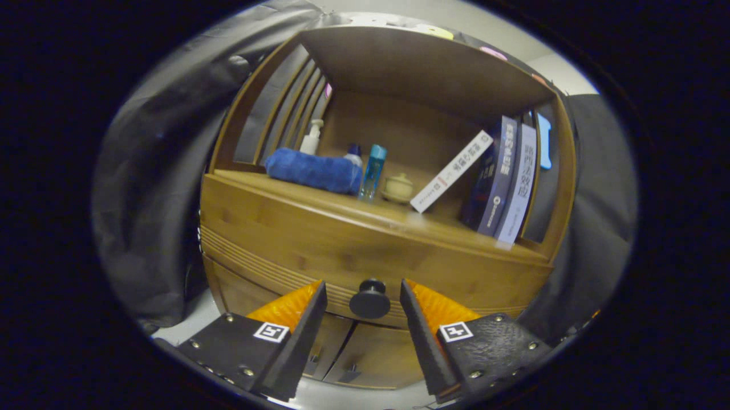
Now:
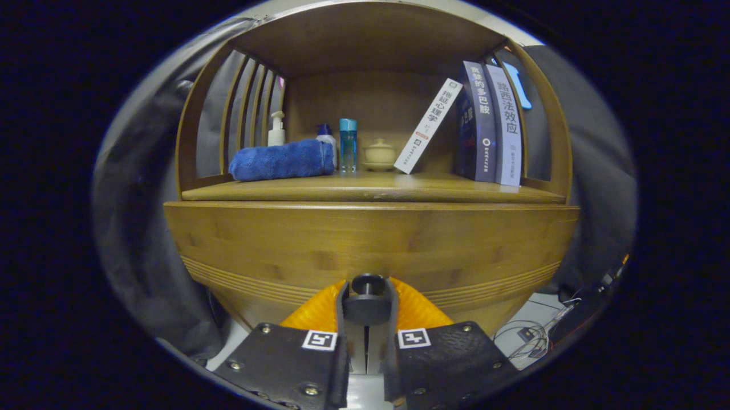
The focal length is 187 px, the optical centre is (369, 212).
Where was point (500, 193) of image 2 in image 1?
[494, 248]
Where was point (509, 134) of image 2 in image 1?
[518, 197]
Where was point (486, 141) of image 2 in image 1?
[496, 199]
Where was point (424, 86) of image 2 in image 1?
[458, 130]
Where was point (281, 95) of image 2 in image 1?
[325, 104]
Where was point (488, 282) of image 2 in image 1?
hidden
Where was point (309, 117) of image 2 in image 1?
[344, 133]
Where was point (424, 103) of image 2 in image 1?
[453, 149]
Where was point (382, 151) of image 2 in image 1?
[402, 186]
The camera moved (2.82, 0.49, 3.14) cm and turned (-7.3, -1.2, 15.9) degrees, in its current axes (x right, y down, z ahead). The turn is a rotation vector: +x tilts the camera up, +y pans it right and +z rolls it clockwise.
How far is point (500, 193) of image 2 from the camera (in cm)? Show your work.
Same point in image 1: (494, 248)
Lens distortion: too large to triangulate
Estimated depth ≈ 15.6 cm
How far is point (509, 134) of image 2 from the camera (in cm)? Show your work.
Same point in image 1: (518, 197)
Lens distortion: too large to triangulate
Estimated depth ≈ 19.3 cm
